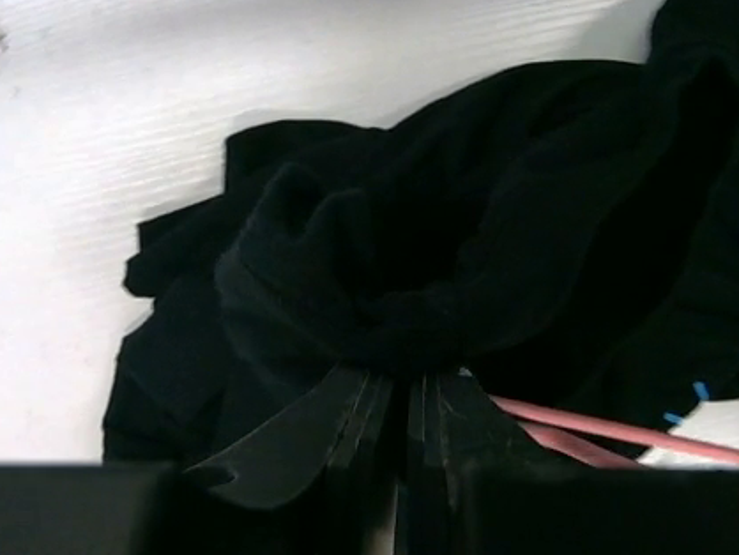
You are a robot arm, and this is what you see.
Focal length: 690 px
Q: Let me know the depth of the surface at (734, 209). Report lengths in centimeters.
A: 27.2
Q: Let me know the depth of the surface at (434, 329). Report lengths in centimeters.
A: 12.7
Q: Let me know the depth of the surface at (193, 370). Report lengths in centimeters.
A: 28.8
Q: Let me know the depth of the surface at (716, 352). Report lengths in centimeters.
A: 28.4
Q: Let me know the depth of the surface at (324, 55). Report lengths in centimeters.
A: 29.6
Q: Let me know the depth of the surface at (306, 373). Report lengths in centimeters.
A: 14.2
